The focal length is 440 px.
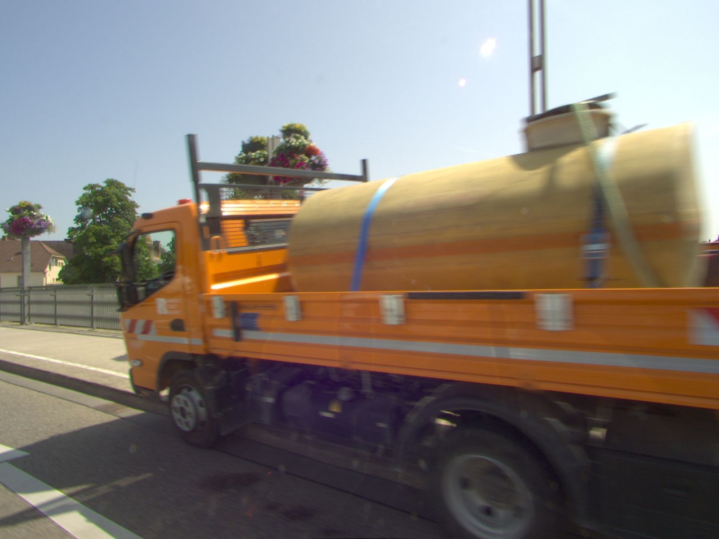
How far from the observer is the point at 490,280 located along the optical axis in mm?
2547

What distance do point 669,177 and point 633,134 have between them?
0.69 m

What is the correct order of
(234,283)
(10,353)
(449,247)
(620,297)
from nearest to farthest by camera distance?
(620,297), (449,247), (234,283), (10,353)

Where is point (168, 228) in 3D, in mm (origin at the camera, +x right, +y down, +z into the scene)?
(-1676, -345, 3875)

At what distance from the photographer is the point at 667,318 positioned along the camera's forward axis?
1684mm

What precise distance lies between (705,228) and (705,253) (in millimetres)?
117

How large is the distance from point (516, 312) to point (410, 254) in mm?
869

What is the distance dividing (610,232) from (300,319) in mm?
1756

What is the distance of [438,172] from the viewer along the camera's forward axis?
3135mm

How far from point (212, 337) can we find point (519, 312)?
231cm

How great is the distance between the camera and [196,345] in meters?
3.71

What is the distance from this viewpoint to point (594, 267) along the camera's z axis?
82.9 inches

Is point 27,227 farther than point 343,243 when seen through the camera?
Yes

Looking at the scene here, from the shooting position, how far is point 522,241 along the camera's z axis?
7.78ft

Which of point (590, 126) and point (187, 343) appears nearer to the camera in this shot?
point (590, 126)

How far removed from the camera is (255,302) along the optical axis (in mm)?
3688

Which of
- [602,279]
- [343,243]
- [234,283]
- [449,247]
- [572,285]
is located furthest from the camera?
[234,283]

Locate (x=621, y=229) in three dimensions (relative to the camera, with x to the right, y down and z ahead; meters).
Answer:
(1.25, -0.18, 2.11)

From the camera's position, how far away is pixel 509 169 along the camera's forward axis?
2.68 meters

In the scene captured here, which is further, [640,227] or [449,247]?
[449,247]

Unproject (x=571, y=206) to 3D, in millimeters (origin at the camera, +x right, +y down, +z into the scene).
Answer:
(1084, -309, 2266)

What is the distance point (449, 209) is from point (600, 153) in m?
0.83

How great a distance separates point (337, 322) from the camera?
102 inches
